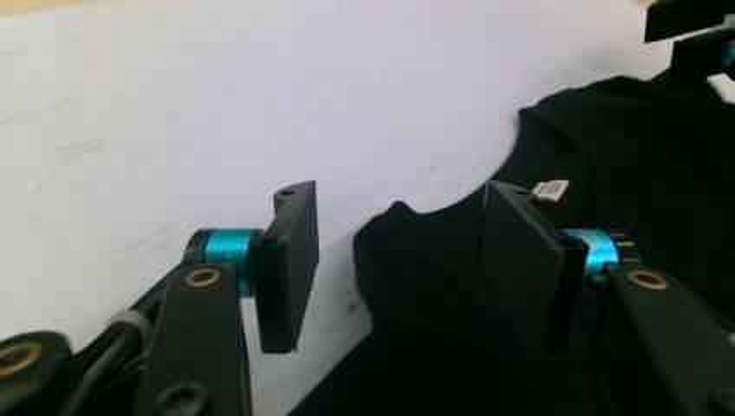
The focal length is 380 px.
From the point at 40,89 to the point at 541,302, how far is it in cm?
21.0

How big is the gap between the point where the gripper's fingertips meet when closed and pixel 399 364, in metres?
0.041

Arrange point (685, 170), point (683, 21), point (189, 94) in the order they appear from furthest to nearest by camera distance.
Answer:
point (683, 21) > point (685, 170) > point (189, 94)

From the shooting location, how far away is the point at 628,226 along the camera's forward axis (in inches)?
7.18

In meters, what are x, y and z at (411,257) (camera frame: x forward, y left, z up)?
(0.148, -0.017, -0.019)

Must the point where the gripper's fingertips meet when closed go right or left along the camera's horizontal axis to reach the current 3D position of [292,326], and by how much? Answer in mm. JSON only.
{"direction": "left", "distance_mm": 26}

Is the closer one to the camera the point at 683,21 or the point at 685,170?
the point at 685,170

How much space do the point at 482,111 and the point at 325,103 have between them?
9.4cm

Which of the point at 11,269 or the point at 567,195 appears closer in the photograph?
the point at 11,269

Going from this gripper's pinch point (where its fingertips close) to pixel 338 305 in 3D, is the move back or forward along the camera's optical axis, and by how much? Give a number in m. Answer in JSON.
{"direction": "forward", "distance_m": 0.028}

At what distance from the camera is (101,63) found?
17.7 cm

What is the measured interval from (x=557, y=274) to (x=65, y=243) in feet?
0.508

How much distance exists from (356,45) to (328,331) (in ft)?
0.561

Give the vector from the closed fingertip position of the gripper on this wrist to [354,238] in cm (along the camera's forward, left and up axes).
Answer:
(4.1, 1.5, -0.5)

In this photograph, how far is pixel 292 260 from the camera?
0.081 m

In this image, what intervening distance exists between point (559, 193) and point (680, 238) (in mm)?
61

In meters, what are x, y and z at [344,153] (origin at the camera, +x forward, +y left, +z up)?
(0.181, 0.011, 0.026)

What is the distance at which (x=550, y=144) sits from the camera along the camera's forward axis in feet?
0.686

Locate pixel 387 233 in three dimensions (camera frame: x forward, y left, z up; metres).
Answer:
(0.157, -0.008, -0.010)

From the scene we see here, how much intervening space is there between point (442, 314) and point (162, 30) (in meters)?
0.200

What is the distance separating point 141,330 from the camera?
0.067m

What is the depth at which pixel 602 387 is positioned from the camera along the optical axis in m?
0.068

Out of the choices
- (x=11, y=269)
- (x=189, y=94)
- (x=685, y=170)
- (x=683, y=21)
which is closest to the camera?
(x=11, y=269)

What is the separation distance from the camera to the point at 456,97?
22.3cm

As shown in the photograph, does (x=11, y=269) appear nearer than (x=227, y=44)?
Yes

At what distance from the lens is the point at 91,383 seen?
56 millimetres

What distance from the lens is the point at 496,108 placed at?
227mm
